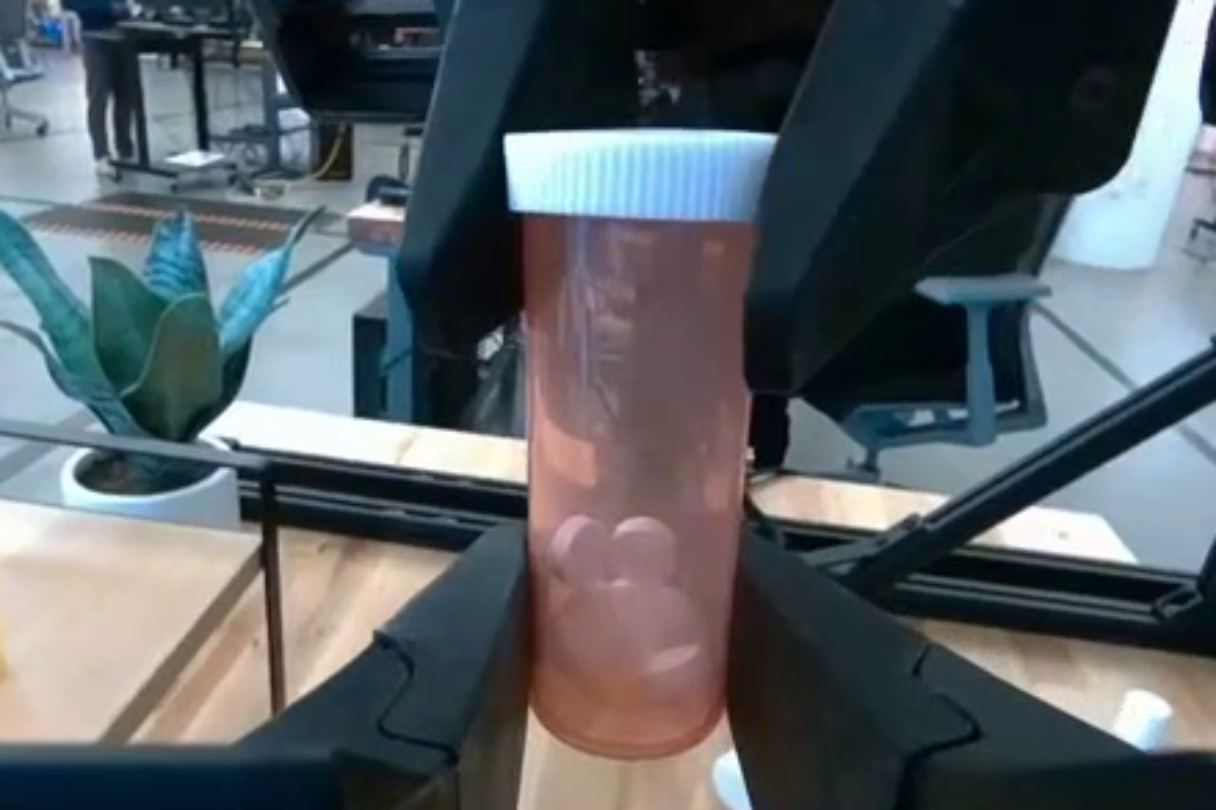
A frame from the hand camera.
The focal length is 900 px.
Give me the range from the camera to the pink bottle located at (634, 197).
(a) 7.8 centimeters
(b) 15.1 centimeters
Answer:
a
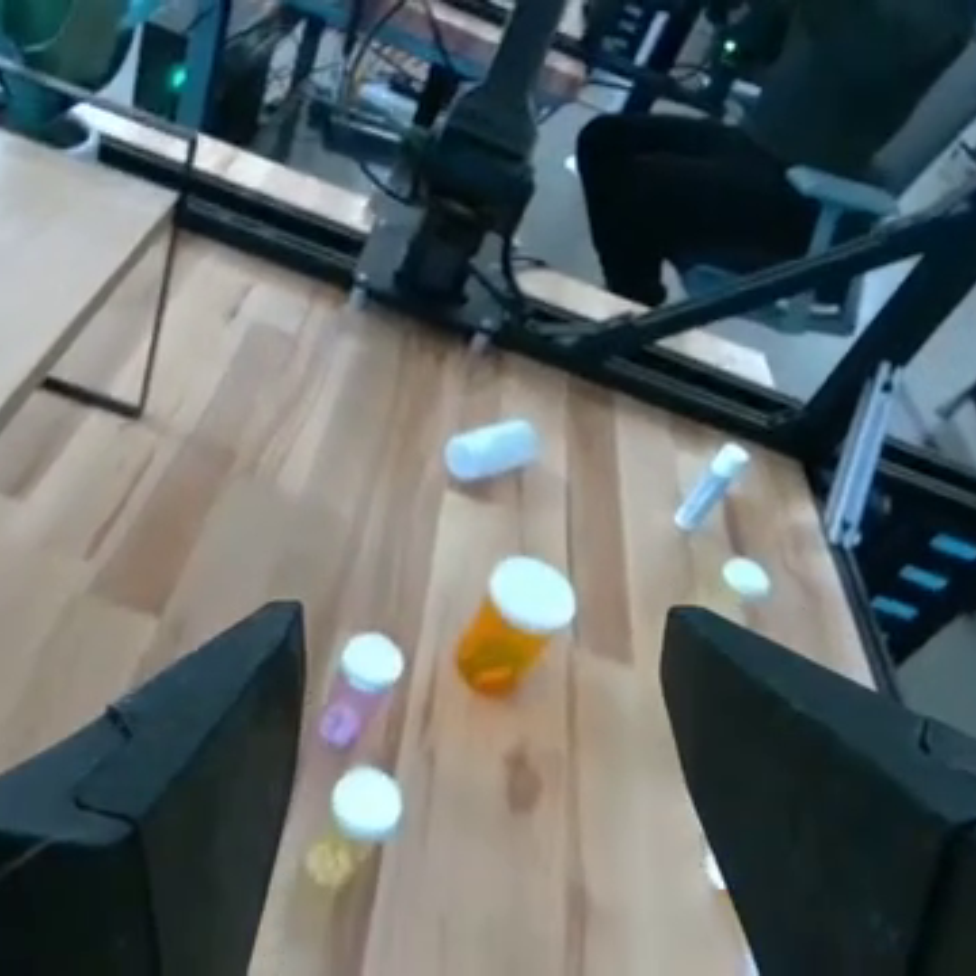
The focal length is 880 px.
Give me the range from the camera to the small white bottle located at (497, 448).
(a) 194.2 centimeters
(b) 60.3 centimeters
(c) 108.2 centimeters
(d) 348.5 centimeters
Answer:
b
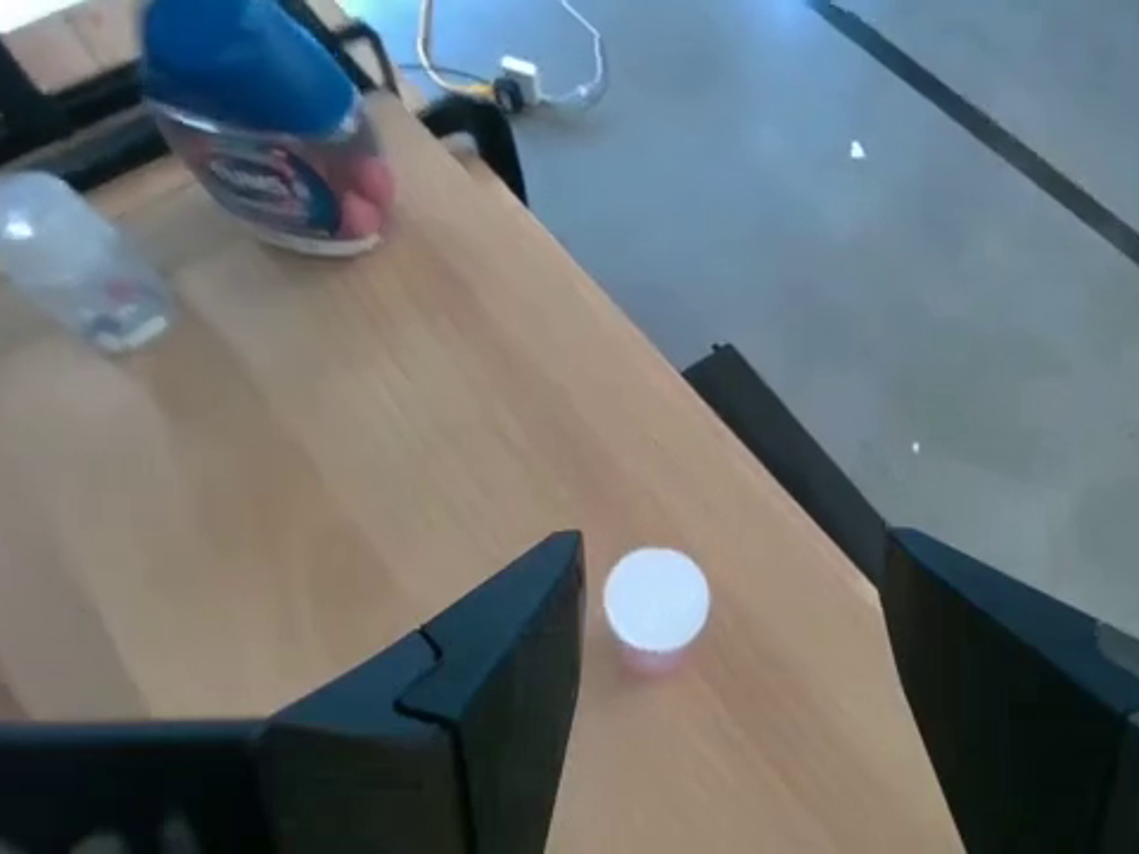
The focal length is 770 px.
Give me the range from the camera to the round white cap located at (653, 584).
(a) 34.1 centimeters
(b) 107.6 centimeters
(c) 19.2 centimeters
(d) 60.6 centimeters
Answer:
c
